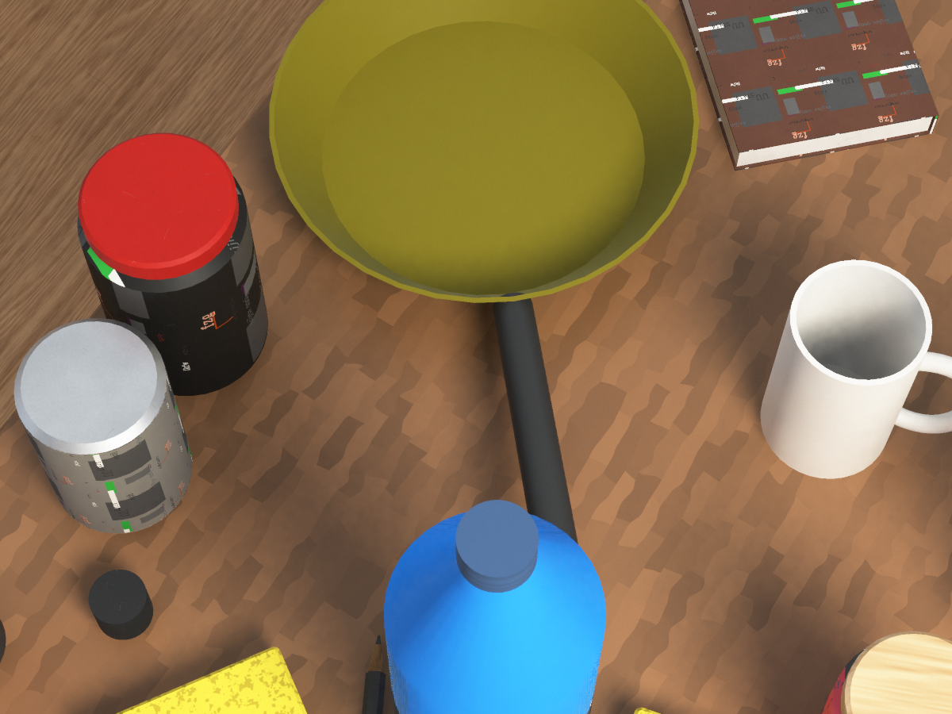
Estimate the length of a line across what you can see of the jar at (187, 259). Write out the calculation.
Physical span ≈ 8.2 cm
Edge pixels: (96, 290), (252, 238)
Span in pixels = √((252 − 96)² + (290 − 238)²) = 164 px
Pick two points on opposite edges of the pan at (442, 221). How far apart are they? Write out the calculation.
Physical span ≈ 18.8 cm
Edge pixels: (277, 171), (604, 270)
Span in pixels = √((604 − 277)² + (270 − 171)²) = 342 px
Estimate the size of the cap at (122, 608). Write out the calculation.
Physical span ≈ 3.6 cm
Edge pixels: (106, 572), (135, 636)
Span in pixels = √((135 − 106)² + (636 − 572)²) = 70 px
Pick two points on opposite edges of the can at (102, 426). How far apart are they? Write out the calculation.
Physical span ≈ 7.2 cm
Edge pixels: (34, 449), (175, 402)
Span in pixels = √((175 − 34)² + (449 − 402)²) = 149 px
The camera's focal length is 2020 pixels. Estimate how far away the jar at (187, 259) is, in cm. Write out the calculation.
Depth = focal length × physical span / span in pixels = 2020 × 8.2 / 164 = 101.0 cm
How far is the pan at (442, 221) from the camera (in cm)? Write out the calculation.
Depth = focal length × physical span / span in pixels = 2020 × 18.8 / 342 = 111.0 cm
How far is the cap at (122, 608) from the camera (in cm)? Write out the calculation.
Depth = focal length × physical span / span in pixels = 2020 × 3.6 / 70 = 103.9 cm
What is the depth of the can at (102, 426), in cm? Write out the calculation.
Depth = focal length × physical span / span in pixels = 2020 × 7.2 / 149 = 97.6 cm
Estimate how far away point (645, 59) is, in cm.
116.7
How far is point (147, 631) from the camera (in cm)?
103.8
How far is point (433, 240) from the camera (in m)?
1.138
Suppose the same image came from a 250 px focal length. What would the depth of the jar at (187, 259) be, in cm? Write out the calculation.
Depth = focal length × physical span / span in pixels = 250 × 8.2 / 164 = 12.5 cm
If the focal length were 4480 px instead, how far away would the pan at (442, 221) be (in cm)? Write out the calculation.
Depth = focal length × physical span / span in pixels = 4480 × 18.8 / 342 = 246.3 cm
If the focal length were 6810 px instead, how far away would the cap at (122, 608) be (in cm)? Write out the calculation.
Depth = focal length × physical span / span in pixels = 6810 × 3.6 / 70 = 350.2 cm
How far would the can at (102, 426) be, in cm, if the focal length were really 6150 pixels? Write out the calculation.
Depth = focal length × physical span / span in pixels = 6150 × 7.2 / 149 = 297.2 cm
